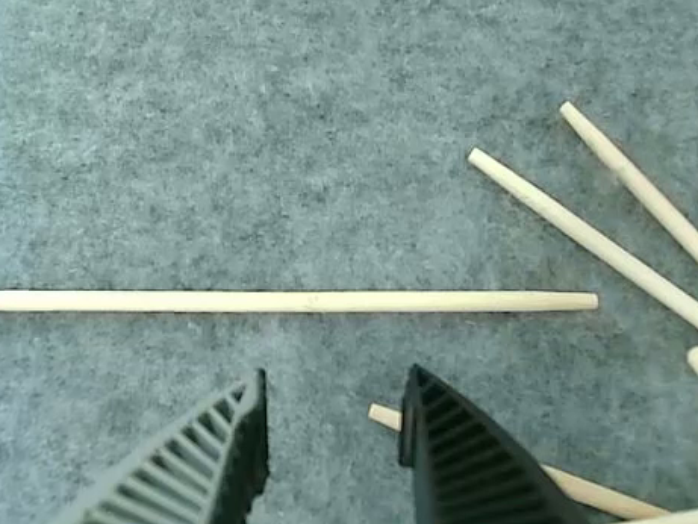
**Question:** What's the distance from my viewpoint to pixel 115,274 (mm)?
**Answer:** Depth: 179mm.

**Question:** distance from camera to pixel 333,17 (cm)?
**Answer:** The depth is 19.8cm.

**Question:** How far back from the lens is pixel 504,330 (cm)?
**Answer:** Roughly 17.3cm.

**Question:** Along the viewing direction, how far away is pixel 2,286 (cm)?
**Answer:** Pixel 2,286 sits about 18.0cm away.

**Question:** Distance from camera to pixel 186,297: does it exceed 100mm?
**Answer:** Yes.

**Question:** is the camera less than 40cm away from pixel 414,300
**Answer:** Yes.

